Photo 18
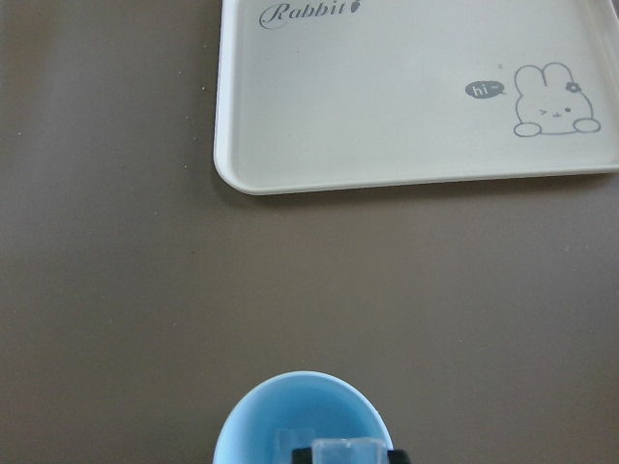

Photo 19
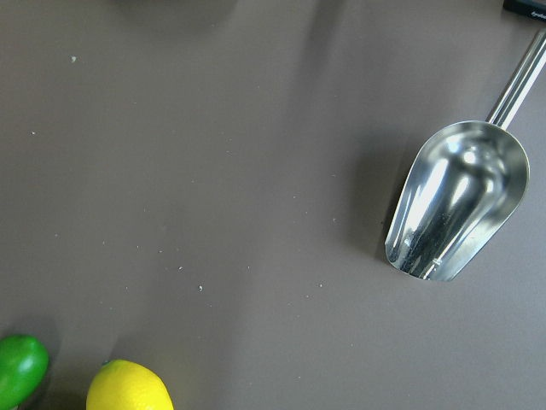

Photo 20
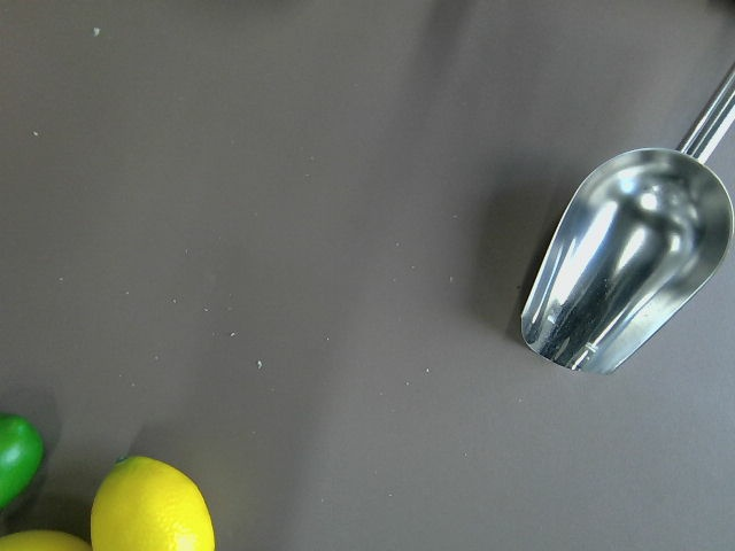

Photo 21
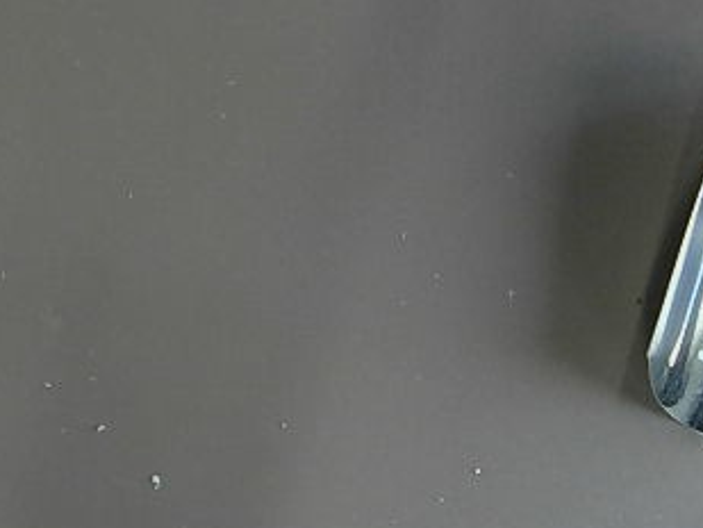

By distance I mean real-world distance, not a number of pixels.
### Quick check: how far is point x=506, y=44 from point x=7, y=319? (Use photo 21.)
205 mm

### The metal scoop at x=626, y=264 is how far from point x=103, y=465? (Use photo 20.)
374 mm

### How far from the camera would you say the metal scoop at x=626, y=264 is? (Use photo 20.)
343 mm

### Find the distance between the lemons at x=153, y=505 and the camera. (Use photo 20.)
310 mm

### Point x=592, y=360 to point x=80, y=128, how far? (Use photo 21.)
203 mm

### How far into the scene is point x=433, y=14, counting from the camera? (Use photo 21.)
383 mm

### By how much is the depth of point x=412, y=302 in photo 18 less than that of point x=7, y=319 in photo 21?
91 mm

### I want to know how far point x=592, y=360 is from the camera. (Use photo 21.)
376 mm

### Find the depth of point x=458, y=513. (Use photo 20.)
359 mm

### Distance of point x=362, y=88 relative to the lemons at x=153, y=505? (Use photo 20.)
296 mm

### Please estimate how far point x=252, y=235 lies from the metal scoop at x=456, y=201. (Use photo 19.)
192 mm

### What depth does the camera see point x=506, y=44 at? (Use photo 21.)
382 mm

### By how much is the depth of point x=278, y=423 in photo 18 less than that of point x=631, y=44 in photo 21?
133 mm

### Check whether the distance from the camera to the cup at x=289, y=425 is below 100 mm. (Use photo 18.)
Nope

